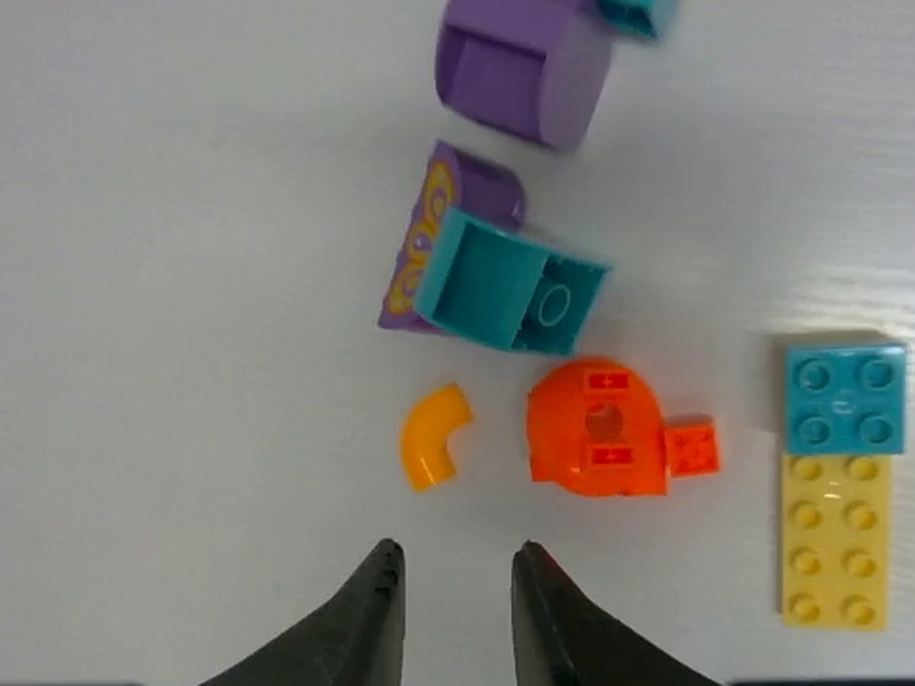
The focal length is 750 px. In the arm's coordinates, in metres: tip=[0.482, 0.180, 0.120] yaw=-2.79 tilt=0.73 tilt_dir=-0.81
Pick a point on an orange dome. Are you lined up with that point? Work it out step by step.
Orange dome: at (597, 429)
Going straight down, the gripper lands at: (565, 459)
Gap right in the picture ≈ 0.009 m
Gap up in the picture ≈ 0.010 m
Picture right, in the arm's axes = (cos(yaw), sin(yaw)) = (cos(-2.79), sin(-2.79)) = (-0.939, -0.344)
Picture up, in the arm's axes = (-sin(yaw), cos(yaw)) = (0.344, -0.939)
Move = gap right × picture right + gap up × picture up = 0.009 × (-0.939, -0.344) + 0.010 × (0.344, -0.939) = (-0.005, -0.012) m
Target = tip + move = (0.482, 0.180) + (-0.005, -0.012) = (0.477, 0.168) m
Distance to move = √((-0.005)² + (-0.012)²) = 0.013 m
Lined up (within 0.02 m)? 0.013 < 0.02, so yes
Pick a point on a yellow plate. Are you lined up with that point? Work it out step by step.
Yellow plate: at (836, 537)
Going straight down, the gripper lands at: (565, 459)
Gap right in the picture ≈ 0.084 m
Gap up in the picture ≈ -0.023 m
Picture right, in the arm's axes = (cos(yaw), sin(yaw)) = (cos(-2.79), sin(-2.79)) = (-0.939, -0.344)
Picture up, in the arm's axes = (-sin(yaw), cos(yaw)) = (0.344, -0.939)
Move = gap right × picture right + gap up × picture up = 0.084 × (-0.939, -0.344) + (-0.023) × (0.344, -0.939) = (-0.087, -0.007) m
Target = tip + move = (0.482, 0.180) + (-0.087, -0.007) = (0.395, 0.173) m
Distance to move = √((-0.087)² + (-0.007)²) = 0.087 m
Lined up (within 0.02 m)? 0.087 ≥ 0.02, so no
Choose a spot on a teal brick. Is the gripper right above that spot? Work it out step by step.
Teal brick: at (506, 292)
Going straight down, the gripper lands at: (565, 459)
Gap right in the picture ≈ -0.013 m
Gap up in the picture ≈ 0.053 m
Picture right, in the arm's axes = (cos(yaw), sin(yaw)) = (cos(-2.79), sin(-2.79)) = (-0.939, -0.344)
Picture up, in the arm's axes = (-sin(yaw), cos(yaw)) = (0.344, -0.939)
Move = gap right × picture right + gap up × picture up = -0.013 × (-0.939, -0.344) + 0.053 × (0.344, -0.939) = (0.030, -0.045) m
Target = tip + move = (0.482, 0.180) + (0.030, -0.045) = (0.512, 0.135) m
Distance to move = √(0.030² + (-0.045)²) = 0.054 m
Lined up (within 0.02 m)? 0.054 ≥ 0.02, so no
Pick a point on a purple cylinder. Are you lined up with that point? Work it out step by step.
Purple cylinder: at (520, 67)
Going straight down, the gripper lands at: (565, 459)
Gap right in the picture ≈ -0.009 m
Gap up in the picture ≈ 0.113 m
Picture right, in the arm's axes = (cos(yaw), sin(yaw)) = (cos(-2.79), sin(-2.79)) = (-0.939, -0.344)
Picture up, in the arm's axes = (-sin(yaw), cos(yaw)) = (0.344, -0.939)
Move = gap right × picture right + gap up × picture up = -0.009 × (-0.939, -0.344) + 0.113 × (0.344, -0.939) = (0.047, -0.103) m
Target = tip + move = (0.482, 0.180) + (0.047, -0.103) = (0.529, 0.077) m
Distance to move = √(0.047² + (-0.103)²) = 0.113 m
Lined up (within 0.02 m)? 0.113 ≥ 0.02, so no
